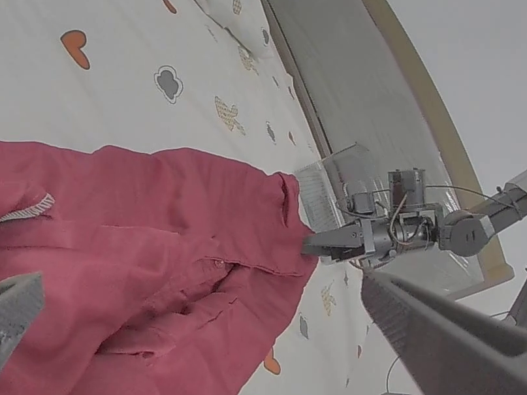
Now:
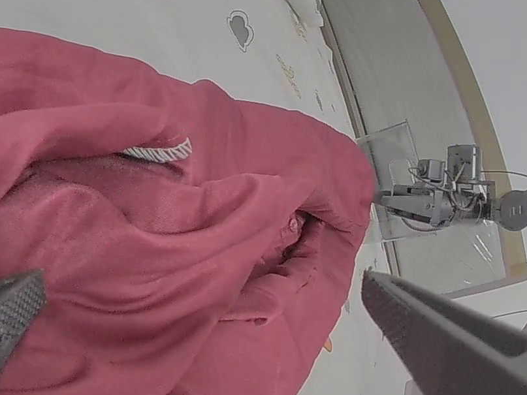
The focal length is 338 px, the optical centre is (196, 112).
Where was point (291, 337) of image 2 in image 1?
[206, 364]
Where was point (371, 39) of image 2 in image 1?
[330, 62]
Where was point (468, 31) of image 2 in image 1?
[426, 43]
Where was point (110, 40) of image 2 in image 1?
[22, 125]
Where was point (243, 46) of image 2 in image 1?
[173, 98]
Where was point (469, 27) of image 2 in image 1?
[427, 39]
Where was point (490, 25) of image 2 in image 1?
[448, 35]
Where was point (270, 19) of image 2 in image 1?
[210, 62]
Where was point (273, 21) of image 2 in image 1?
[214, 64]
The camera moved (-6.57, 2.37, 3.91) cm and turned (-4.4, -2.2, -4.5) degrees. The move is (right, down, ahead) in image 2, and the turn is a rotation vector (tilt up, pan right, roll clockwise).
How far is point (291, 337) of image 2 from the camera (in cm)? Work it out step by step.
In image 1: (206, 364)
Lens distortion: too large to triangulate
Depth ≈ 20.8 cm
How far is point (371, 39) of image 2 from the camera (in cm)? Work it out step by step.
In image 1: (330, 62)
Lens distortion: too large to triangulate
Depth ≈ 102.9 cm
